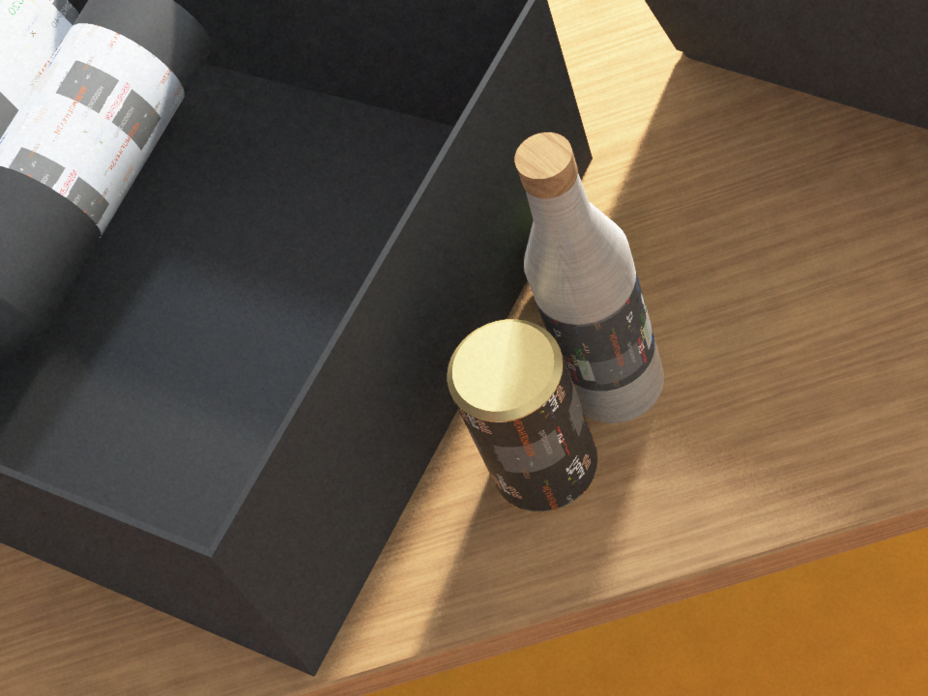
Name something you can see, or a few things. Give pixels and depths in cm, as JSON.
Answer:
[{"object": "bottle", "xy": [587, 287], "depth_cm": 92.2}]

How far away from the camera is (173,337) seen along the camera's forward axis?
1156 mm

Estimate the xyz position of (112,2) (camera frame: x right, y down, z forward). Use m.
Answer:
(-0.234, -0.230, 1.125)

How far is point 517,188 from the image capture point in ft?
3.482

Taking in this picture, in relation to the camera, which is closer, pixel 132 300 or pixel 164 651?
pixel 164 651

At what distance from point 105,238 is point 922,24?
23.36 inches

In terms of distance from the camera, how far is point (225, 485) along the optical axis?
3.551 ft

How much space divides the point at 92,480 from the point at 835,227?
0.510 m

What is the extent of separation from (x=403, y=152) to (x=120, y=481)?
30.4 cm

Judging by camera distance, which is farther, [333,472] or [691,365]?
[691,365]

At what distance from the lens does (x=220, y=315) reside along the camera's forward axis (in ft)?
3.792

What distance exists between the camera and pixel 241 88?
126.5cm

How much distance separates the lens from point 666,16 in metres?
1.118

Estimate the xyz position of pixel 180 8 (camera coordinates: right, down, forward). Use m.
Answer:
(-0.190, -0.228, 1.131)

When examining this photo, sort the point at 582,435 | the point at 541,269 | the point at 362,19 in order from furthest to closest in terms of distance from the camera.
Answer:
1. the point at 362,19
2. the point at 582,435
3. the point at 541,269

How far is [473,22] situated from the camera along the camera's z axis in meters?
1.074

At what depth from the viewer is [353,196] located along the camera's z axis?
1.183 meters

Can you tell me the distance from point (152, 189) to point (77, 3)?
0.179m
